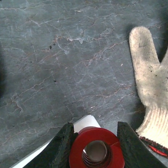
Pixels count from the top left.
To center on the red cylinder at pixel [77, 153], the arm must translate left.
